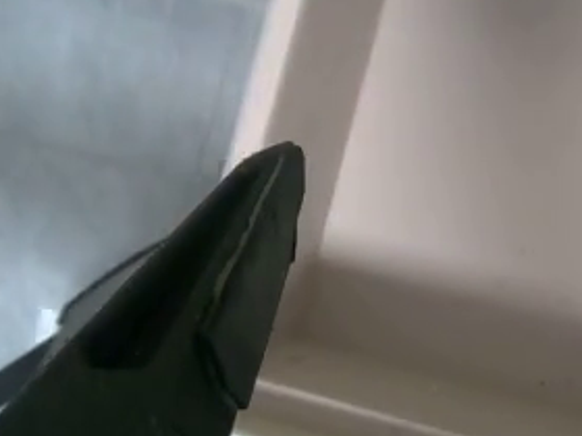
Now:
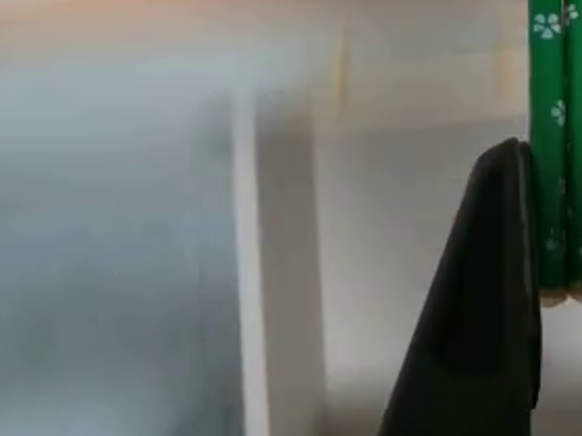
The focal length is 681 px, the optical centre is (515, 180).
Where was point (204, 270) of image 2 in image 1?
[222, 94]
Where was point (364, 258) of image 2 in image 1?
[416, 101]
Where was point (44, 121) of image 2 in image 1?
out of view
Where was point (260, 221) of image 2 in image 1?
out of view
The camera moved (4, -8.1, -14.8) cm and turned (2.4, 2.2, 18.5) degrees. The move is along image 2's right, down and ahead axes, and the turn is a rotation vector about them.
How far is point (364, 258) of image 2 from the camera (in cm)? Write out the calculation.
Same point in image 1: (416, 101)
Lens distortion: small
Without the rotation = (416, 101) rotated by (-2.4, -2.2, -18.5) degrees = (374, 169)
Parallax in y = 169 - 258 = -89 px
Pixels from centre = 169 - 180 = -11 px
Depth = (focal length * move down - pixels from centre * move ahead) / parallax = (681 * (-8.1) - (-11) * (-14.8)) / (-89) = (-5516.1 - 162.8) / (-89) = -5678.9 / (-89) = 63.8 cm
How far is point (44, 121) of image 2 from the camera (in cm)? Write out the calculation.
Same point in image 1: out of view, so can't triangulate
Estimated depth ~ 45.3 cm
